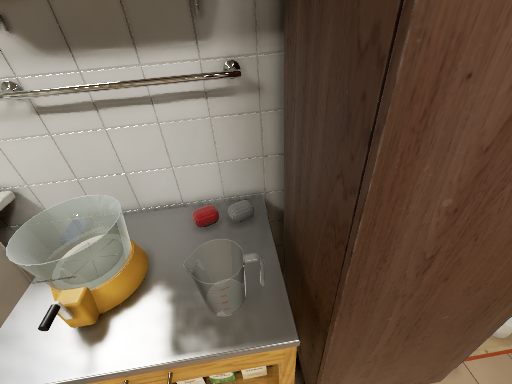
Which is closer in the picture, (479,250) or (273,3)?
(479,250)

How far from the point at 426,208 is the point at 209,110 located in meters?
0.606

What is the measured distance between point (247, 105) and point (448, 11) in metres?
0.571

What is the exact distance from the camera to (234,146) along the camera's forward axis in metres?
0.816

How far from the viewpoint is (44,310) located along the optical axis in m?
0.618

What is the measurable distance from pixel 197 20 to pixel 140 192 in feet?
1.854

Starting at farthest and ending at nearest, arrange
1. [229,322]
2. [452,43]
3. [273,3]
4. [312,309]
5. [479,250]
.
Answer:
[312,309] → [273,3] → [229,322] → [479,250] → [452,43]

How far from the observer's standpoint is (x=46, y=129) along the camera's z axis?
0.709m

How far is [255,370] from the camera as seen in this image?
2.920ft

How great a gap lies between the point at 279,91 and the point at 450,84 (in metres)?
0.529

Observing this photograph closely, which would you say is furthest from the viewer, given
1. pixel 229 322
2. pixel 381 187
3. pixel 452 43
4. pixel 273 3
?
pixel 273 3

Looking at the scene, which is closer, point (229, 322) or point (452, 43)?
point (452, 43)

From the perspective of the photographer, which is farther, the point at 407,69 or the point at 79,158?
the point at 79,158

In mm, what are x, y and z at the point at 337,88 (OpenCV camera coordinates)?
(124, -157, 374)

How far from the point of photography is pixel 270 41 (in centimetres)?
65.5

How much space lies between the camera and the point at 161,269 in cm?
69.6

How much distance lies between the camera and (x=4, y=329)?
586 mm

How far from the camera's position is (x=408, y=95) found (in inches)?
10.12

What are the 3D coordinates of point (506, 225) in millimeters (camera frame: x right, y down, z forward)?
(419, 56, 412)

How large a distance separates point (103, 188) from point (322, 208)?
2.423 ft

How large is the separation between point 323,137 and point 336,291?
309 millimetres

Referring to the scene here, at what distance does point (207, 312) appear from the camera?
586 millimetres

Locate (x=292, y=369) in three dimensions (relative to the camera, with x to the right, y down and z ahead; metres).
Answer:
(0.098, 0.479, 0.664)
